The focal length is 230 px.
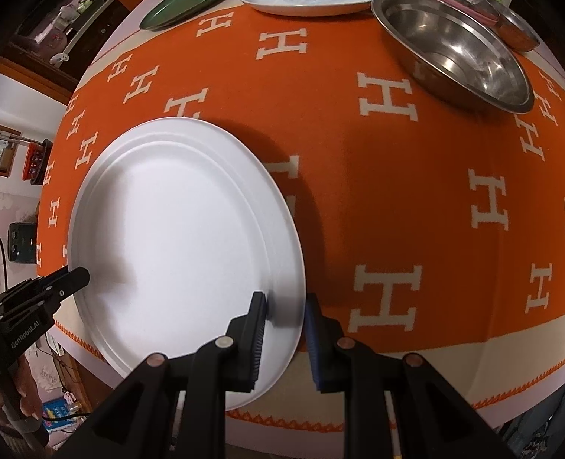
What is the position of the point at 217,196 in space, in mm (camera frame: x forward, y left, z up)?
(144, 42, 22)

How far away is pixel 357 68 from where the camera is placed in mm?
145

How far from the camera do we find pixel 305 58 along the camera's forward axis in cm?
15.4

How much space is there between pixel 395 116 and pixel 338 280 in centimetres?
12.5

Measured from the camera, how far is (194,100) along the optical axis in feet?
0.558

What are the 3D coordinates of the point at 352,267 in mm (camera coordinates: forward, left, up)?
(134, -43, -23)

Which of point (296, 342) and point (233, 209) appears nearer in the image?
point (296, 342)

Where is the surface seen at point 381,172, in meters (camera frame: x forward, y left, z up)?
(0.136, -0.064, 0.038)

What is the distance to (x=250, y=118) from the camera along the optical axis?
0.514 feet

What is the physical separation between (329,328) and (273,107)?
152 mm

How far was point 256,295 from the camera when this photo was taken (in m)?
0.117

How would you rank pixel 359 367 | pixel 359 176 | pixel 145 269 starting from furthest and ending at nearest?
pixel 145 269, pixel 359 176, pixel 359 367

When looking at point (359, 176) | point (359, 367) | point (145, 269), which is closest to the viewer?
point (359, 367)

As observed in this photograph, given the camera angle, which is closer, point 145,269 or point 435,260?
point 435,260

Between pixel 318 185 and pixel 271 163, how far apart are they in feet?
0.117

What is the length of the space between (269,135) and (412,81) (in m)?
0.131

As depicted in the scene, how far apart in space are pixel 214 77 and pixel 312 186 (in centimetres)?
14.3

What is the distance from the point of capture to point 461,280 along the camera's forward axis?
118mm

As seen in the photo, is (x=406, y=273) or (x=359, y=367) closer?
(x=359, y=367)

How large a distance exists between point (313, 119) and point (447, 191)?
107 mm

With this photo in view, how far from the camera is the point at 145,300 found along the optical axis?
158 mm

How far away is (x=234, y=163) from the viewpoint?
128mm

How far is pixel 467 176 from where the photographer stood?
12.3 centimetres
